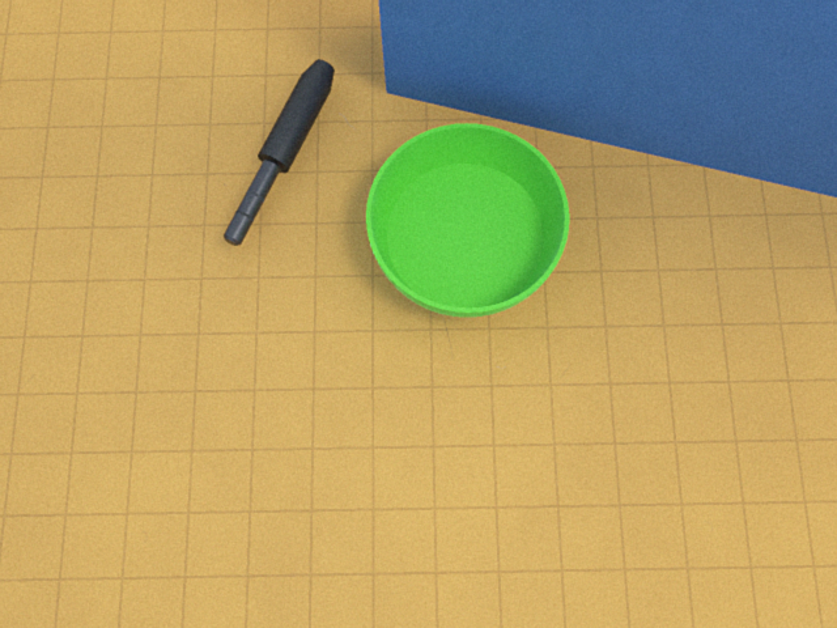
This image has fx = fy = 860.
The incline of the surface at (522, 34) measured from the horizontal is 90 degrees.
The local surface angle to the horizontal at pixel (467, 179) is 0 degrees.
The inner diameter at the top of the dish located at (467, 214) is 5.9 cm.
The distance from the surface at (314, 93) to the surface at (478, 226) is 7.0 cm.
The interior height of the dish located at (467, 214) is 1.7 cm.
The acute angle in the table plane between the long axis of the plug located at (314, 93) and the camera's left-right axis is 66 degrees.
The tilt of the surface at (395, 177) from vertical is 15 degrees.
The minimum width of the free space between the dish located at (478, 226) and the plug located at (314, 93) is 3.2 cm.
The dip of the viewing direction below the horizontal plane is 74 degrees.
